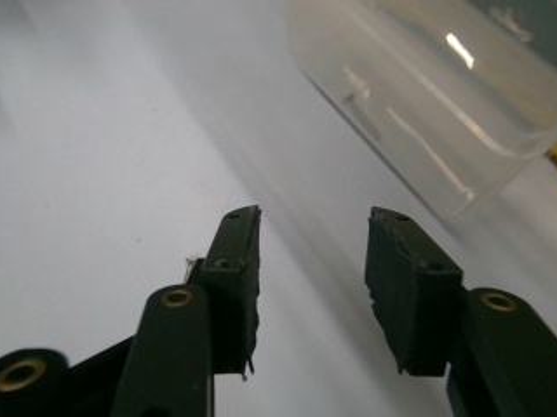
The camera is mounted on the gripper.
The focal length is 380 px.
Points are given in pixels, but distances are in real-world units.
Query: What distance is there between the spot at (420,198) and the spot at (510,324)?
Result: 0.122 meters
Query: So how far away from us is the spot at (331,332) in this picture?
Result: 0.159 meters
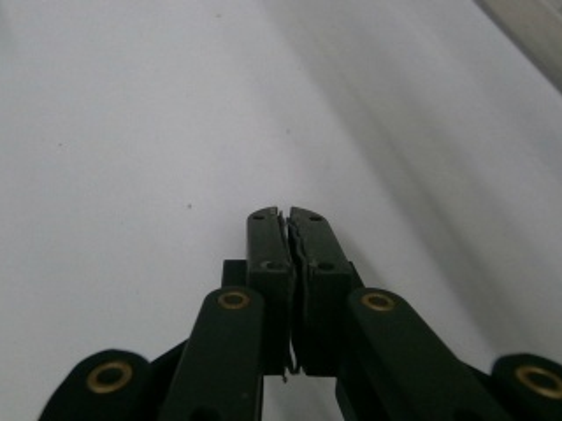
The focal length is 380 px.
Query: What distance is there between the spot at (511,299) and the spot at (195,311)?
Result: 0.088 meters
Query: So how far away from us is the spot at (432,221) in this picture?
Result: 0.116 meters
